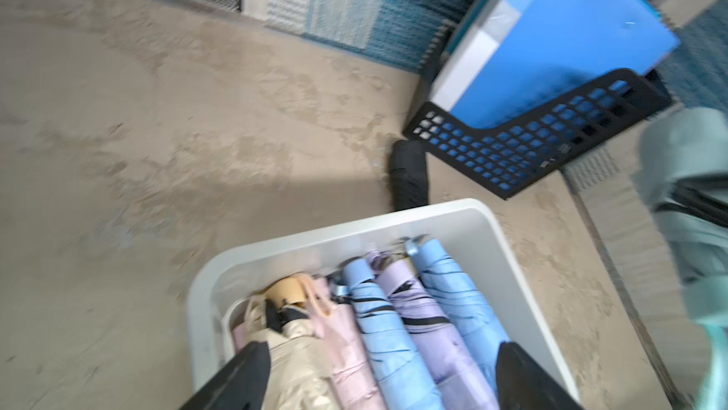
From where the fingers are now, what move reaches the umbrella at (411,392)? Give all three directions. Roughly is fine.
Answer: Right by 2 cm, down by 16 cm and forward by 8 cm
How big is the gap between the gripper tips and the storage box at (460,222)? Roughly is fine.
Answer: ~24 cm
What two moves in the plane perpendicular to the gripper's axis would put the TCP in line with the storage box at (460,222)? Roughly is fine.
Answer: Right by 9 cm and down by 8 cm
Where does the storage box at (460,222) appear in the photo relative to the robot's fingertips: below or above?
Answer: Above
